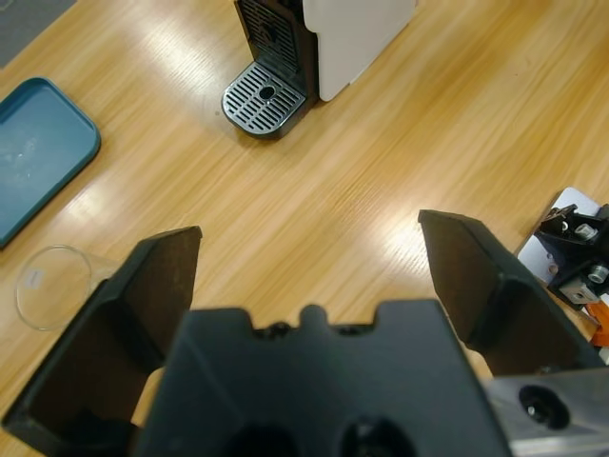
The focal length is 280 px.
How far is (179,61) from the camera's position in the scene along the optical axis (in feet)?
1.21

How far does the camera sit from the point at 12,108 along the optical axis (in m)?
0.36

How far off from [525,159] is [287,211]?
0.915 ft

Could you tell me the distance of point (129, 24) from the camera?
383 millimetres

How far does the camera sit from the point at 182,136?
345mm

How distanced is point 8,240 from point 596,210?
0.67m

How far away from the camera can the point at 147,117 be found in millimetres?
353

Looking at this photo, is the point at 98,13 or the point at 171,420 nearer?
the point at 171,420

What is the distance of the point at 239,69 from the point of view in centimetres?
36.1

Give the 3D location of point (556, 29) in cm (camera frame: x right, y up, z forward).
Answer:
(32.4, 28.6, 35.6)

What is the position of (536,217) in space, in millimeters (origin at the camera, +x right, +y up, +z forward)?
(247, 32, 307)

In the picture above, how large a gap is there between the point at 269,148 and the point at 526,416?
33.8 centimetres

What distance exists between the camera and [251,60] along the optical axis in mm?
364

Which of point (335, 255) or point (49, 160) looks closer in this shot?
point (335, 255)

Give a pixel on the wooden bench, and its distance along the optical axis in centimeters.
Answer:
[382,171], 32.6 centimeters

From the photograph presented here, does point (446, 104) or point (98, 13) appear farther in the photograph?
point (98, 13)

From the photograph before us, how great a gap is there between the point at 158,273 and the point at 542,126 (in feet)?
1.41

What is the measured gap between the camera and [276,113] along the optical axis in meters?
0.32
